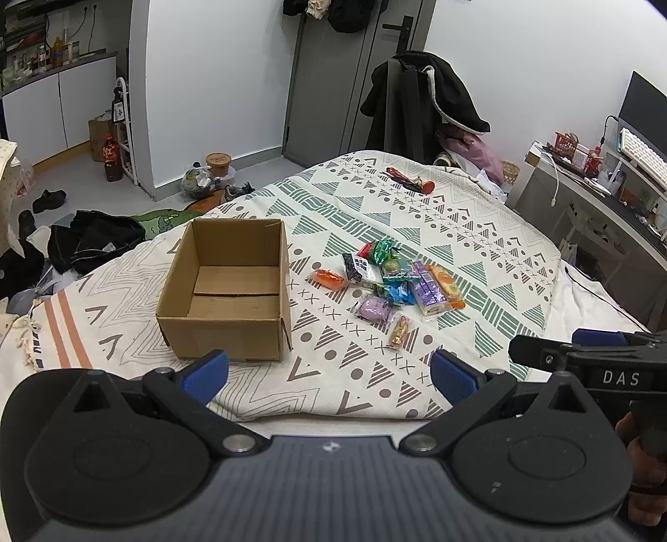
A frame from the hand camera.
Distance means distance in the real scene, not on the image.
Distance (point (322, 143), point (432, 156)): 877 mm
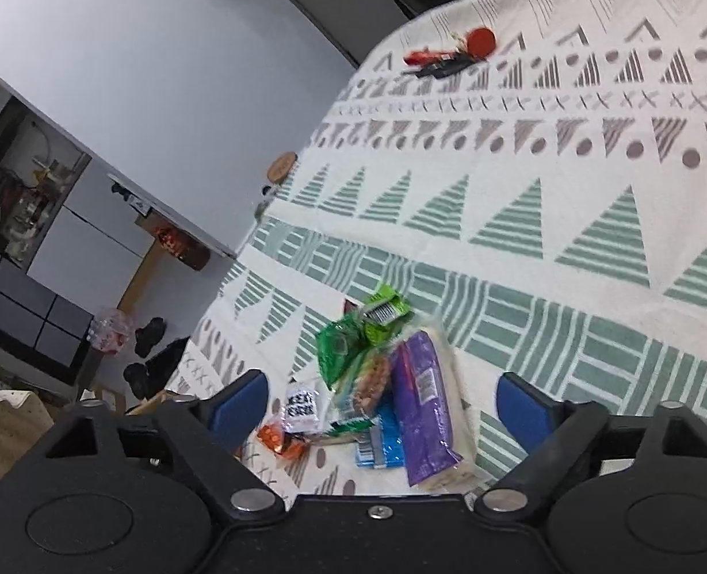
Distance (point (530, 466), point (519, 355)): 208 mm
